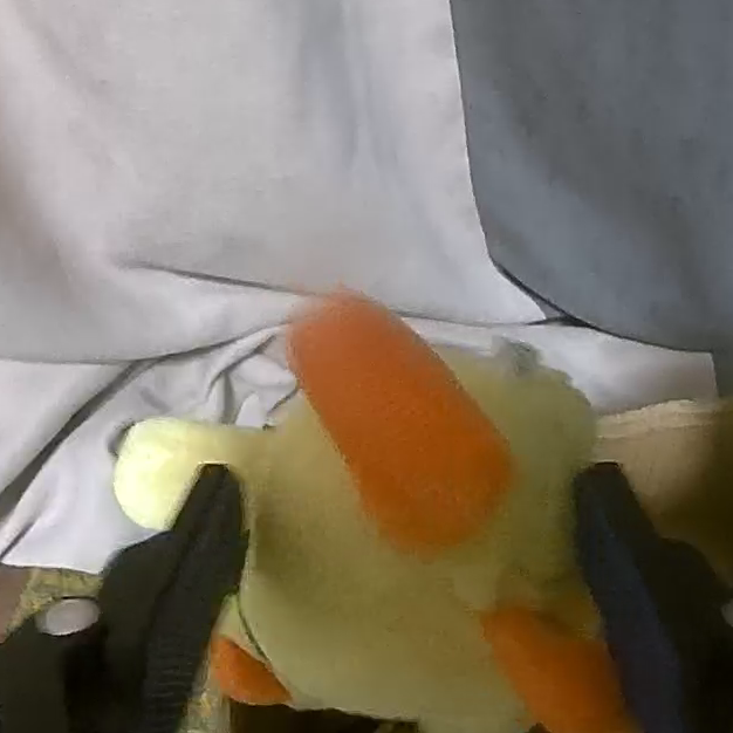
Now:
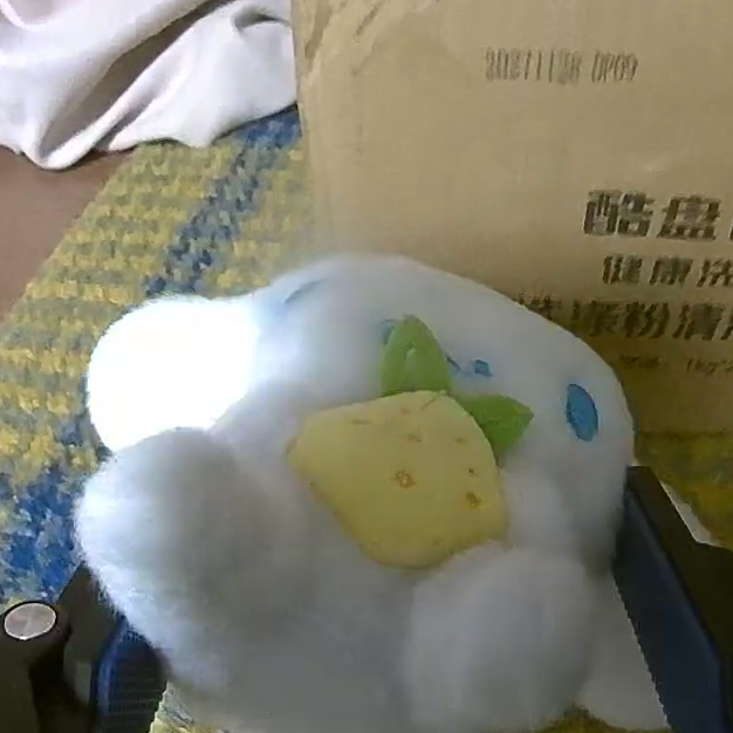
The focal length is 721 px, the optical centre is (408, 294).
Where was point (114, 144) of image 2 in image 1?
[9, 560]
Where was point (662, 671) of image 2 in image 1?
on the gripper
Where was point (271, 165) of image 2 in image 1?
hidden
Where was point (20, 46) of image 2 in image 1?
out of view
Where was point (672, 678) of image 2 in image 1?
on the gripper
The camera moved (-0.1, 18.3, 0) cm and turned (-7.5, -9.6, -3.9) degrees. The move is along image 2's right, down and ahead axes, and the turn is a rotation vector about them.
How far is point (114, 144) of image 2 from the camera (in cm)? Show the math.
Match in image 1: (9, 560)
Lens distortion: too large to triangulate
Estimated depth ≈ 40.2 cm
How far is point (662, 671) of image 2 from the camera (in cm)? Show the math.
Match in image 1: it moves with the camera, so can't triangulate
Estimated depth ≈ 7.9 cm
